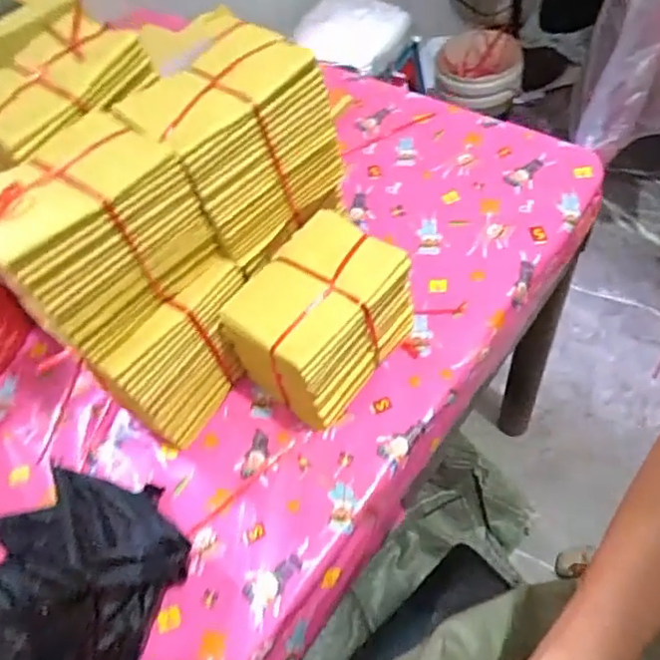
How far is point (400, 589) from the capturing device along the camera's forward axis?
48.67 inches

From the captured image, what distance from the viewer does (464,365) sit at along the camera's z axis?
2.141 feet

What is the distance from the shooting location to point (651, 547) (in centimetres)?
36.2

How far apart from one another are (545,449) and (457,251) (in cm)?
77.7

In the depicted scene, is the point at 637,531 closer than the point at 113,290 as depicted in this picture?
Yes

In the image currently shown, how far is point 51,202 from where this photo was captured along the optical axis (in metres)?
0.469

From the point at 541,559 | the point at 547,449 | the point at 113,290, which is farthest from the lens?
the point at 547,449

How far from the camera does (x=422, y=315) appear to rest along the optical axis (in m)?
0.692

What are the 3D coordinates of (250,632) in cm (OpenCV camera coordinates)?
(-7.2, 27.4, 53.2)

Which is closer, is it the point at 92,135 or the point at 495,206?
the point at 92,135

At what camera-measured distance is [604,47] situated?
1.255 meters

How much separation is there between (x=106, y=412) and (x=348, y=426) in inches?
11.37

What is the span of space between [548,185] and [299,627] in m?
0.599

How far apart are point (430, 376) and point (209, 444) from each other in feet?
0.834

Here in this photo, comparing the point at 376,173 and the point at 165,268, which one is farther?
the point at 376,173

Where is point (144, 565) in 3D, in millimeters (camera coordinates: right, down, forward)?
(-160, 203, 505)

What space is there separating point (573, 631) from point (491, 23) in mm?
2160

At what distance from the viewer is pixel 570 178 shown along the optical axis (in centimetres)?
76.4

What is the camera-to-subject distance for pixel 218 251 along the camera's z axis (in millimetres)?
590

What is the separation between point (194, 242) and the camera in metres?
0.556

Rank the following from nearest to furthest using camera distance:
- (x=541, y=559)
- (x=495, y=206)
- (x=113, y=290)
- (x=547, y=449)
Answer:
(x=113, y=290)
(x=495, y=206)
(x=541, y=559)
(x=547, y=449)

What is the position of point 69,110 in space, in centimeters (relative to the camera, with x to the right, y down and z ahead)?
(-23.9, -20.2, 53.9)

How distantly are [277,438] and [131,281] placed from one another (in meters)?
0.231
